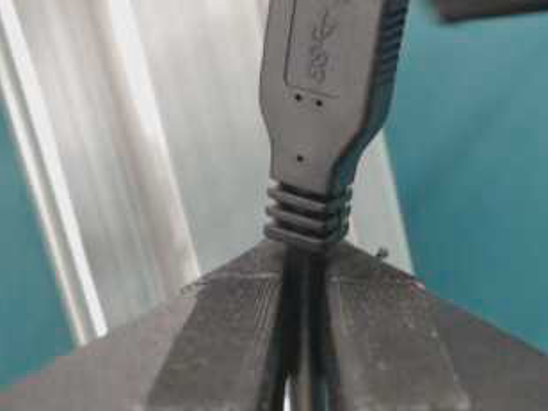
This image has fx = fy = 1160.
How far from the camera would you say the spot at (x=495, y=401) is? around 8.8 cm
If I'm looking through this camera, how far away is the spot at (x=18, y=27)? around 18.3 cm
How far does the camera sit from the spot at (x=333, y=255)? around 14.9 cm
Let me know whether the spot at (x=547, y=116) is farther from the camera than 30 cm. no
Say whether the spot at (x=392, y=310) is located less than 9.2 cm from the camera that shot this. no
